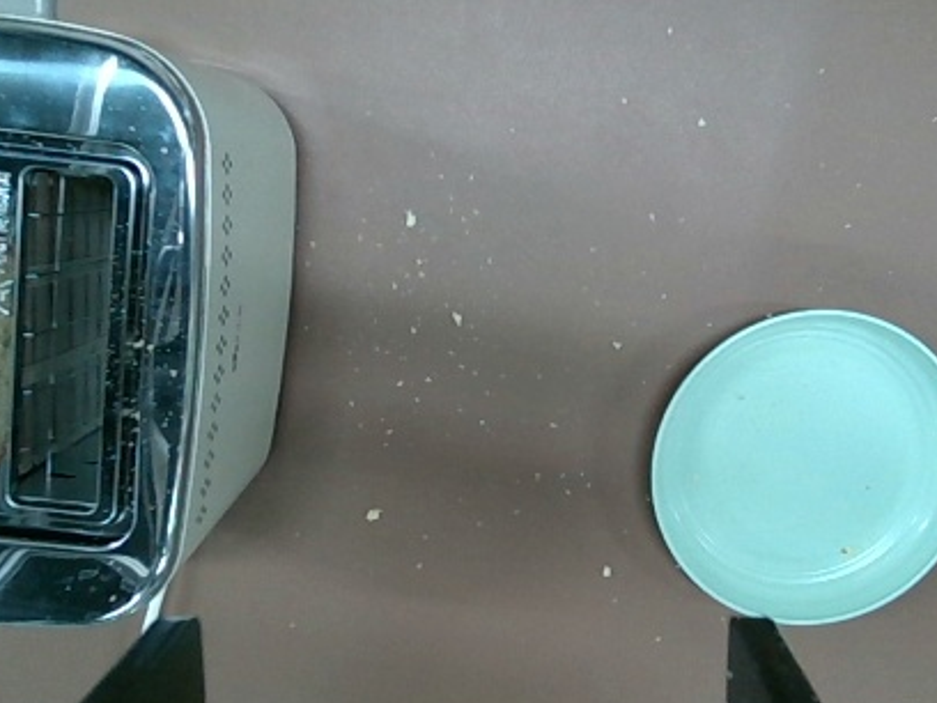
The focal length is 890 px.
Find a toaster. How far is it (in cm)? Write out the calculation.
Location: (127, 175)
Edges: (33, 621), (60, 22)
Size in the image = √((60 - 33)² + (621 - 22)²) = 600 px
True size ≈ 24.2 cm
Distance = focal length · true size / size in the image = 890 · 24.2 / 600 = 35.9 cm
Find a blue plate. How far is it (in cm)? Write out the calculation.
Location: (816, 444)
Edges: (814, 311), (814, 623)
Size in the image = 623 - 311 = 312 px
True size ≈ 20.0 cm
Distance = focal length · true size / size in the image = 890 · 20.0 / 312 = 57.1 cm
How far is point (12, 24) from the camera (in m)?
0.34
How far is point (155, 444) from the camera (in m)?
0.36
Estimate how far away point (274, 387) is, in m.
0.52
